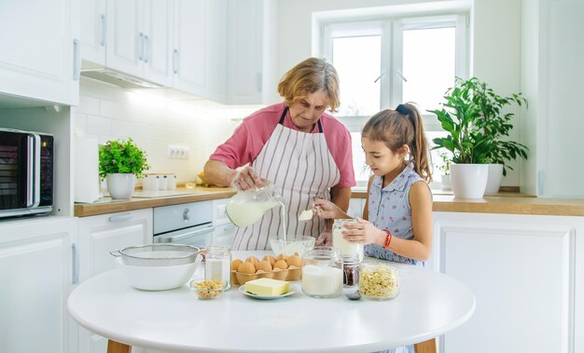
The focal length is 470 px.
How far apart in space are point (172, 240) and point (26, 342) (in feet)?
2.92

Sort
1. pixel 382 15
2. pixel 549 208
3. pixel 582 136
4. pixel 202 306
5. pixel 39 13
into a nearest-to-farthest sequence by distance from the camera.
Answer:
pixel 202 306 → pixel 39 13 → pixel 549 208 → pixel 582 136 → pixel 382 15

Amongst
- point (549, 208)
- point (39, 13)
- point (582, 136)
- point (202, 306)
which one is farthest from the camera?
point (582, 136)

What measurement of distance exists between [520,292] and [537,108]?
1123mm

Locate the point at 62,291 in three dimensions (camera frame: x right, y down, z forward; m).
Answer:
(-0.89, 0.44, 1.83)

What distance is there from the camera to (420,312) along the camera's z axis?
100 centimetres

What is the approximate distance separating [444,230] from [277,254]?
1.24 m

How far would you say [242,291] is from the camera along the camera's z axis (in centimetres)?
110

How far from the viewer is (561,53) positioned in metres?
2.74

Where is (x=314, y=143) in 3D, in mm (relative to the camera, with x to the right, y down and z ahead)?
(92, -132, 1909)

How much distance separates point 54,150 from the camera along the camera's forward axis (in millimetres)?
1864

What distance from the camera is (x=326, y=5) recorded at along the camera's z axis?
3682 mm

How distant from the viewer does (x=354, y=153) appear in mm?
3854

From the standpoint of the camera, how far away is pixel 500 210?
2289mm

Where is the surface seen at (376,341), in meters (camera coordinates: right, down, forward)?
(0.15, 0.29, 0.82)

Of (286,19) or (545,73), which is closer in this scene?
(545,73)

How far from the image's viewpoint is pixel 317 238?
71.0 inches

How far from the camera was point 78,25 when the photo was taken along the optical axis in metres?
1.91

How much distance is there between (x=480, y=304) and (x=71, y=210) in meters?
1.93

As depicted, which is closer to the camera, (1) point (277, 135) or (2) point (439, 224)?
(1) point (277, 135)

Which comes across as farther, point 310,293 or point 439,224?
point 439,224

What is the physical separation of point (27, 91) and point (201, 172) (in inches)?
81.3

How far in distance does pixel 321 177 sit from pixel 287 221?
22cm
